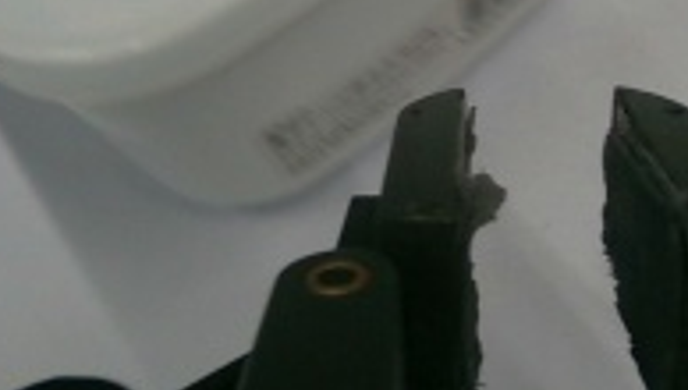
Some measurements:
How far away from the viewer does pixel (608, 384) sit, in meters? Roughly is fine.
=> 0.13 m
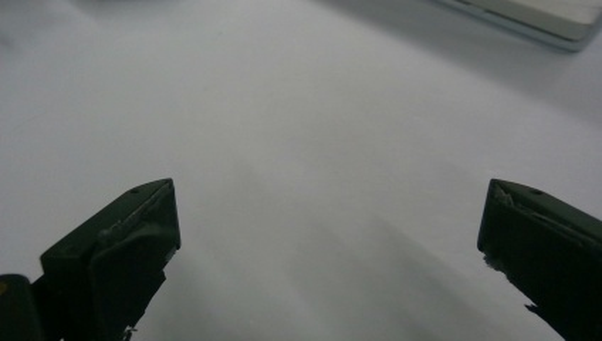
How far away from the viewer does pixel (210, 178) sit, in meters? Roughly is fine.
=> 0.16 m
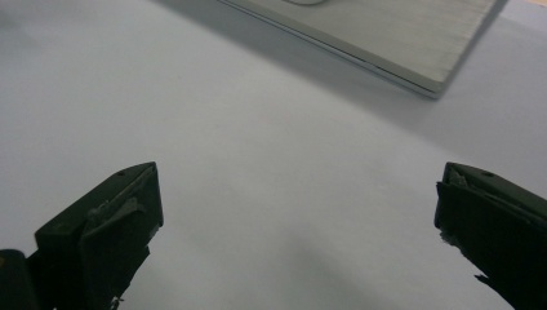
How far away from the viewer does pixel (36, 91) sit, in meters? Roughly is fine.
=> 0.23 m
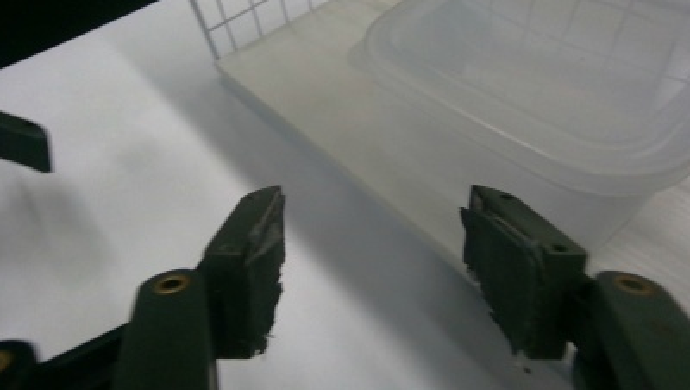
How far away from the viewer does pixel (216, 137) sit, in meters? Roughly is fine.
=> 0.25 m
